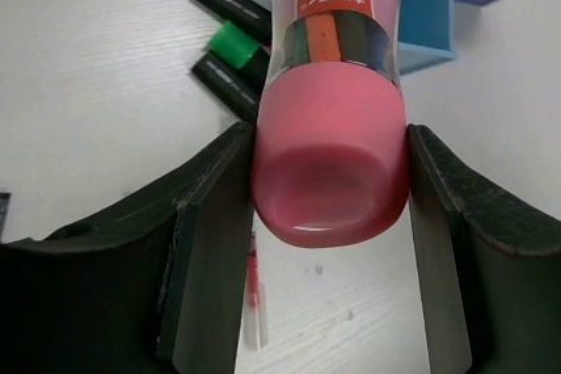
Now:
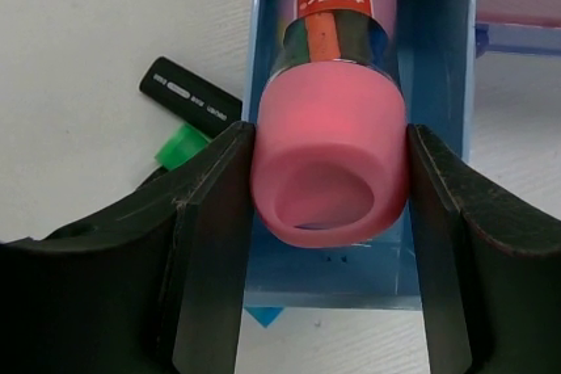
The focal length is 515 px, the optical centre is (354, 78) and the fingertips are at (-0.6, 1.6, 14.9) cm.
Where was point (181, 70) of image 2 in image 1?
out of view
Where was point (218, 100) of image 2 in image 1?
[252, 6]
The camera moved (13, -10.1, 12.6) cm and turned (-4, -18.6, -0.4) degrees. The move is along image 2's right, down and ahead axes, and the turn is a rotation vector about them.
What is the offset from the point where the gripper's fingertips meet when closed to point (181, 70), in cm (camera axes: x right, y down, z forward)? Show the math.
Same point in image 1: out of view, so can't triangulate
Depth by eye ≈ 29.4 cm
Right of the camera = (x - centre x) × depth / focal length = (181 - 354) × 29.4 / 515 = -9.9 cm
Down from the camera = (y - centre y) × depth / focal length = (70 - 78) × 29.4 / 515 = -0.5 cm
From the fingertips = (right, down, depth) - fingertips = (-9.9, -0.5, 29.4) - (-0.6, 1.6, 14.9) = (-9.3, -2.1, 14.5) cm
Between the fingers? no
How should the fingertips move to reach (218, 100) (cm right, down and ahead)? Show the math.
Same point in image 1: (252, 6)
Lens distortion: small
Without the rotation = (252, 6) rotated by (4, 18.6, 0.4) degrees = (421, -31)
Parallax in x = 421 - 218 = 203 px
Pixels from centre = 421 - 354 = 67 px
Depth = (focal length × move right - pixels from centre × move ahead) / parallax = (515 × 13 - 67 × 12.6) / 203 = (6695 - 844.2) / 203 = 5850.8 / 203 = 28.8 cm
Right of the camera = (x - centre x) × depth / focal length = (218 - 354) × 28.8 / 515 = -7.6 cm
Down from the camera = (y - centre y) × depth / focal length = (100 - 78) × 28.8 / 515 = 1.2 cm
From the fingertips = (right, down, depth) - fingertips = (-7.6, 1.2, 28.8) - (-0.6, 1.6, 14.9) = (-7.0, -0.4, 13.9) cm
Between the fingers? no
